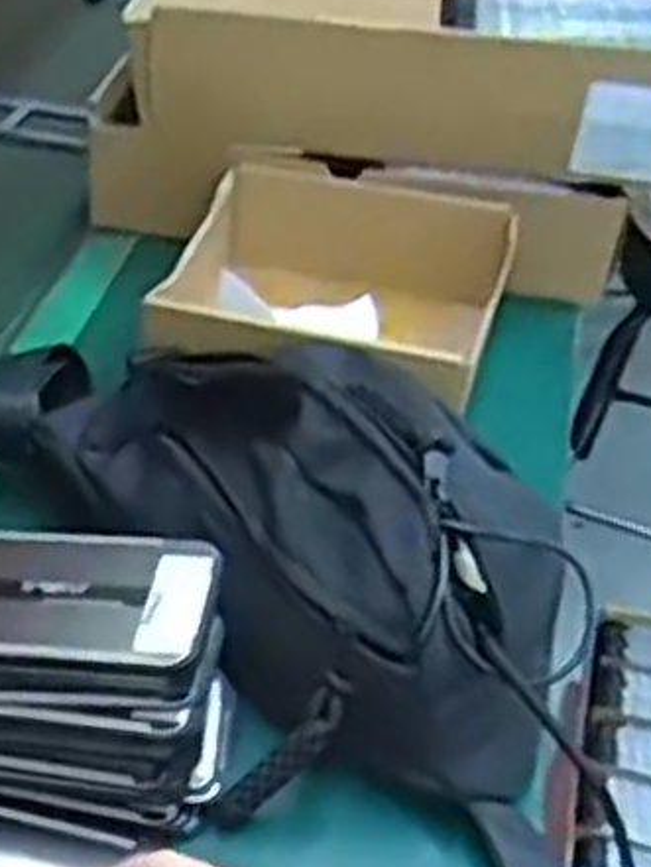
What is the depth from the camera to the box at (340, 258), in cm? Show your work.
Edges: (145, 296), (479, 367)
Physical span across the line of sight ≈ 20.5 cm
Span in pixels = sqrt((479 - 145)^2 + (367 - 296)^2) = 341 px
Focal length ≈ 1320 px
Depth = focal length * physical span / span in pixels = 1320 * 20.5 / 341 = 79.4 cm
